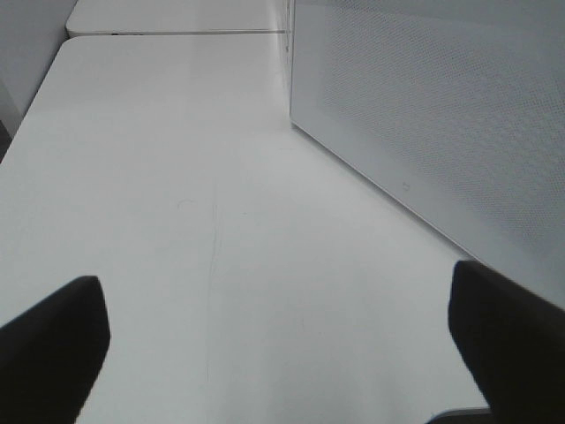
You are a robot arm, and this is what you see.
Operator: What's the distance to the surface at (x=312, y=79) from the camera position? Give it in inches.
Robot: 18.3 in
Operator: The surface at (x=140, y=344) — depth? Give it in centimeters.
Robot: 36.8 cm
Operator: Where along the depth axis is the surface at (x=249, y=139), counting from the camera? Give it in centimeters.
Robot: 53.2 cm
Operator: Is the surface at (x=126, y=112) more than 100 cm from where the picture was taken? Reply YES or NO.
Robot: NO
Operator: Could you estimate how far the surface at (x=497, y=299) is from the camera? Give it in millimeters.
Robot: 99 mm
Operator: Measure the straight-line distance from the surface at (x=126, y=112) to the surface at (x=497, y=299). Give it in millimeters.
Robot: 545 mm
